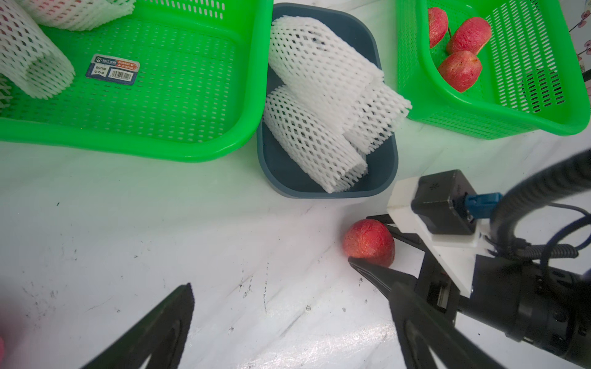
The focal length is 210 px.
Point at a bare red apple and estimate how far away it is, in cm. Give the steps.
Location: (460, 68)
Edges: (448, 56), (475, 82)
Apparent size = √((475 - 448)² + (82 - 56)²) = 37 px
Actual size ≈ 5.6 cm
Depth = focal length · actual size / apparent size = 210 · 5.6 / 37 = 31.8 cm
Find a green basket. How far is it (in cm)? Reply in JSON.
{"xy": [528, 94], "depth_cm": 33.9}
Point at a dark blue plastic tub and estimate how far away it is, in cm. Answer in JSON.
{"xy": [382, 169], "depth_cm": 24.6}
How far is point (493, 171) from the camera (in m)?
0.350
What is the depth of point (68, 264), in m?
0.208
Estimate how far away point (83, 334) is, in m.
0.198
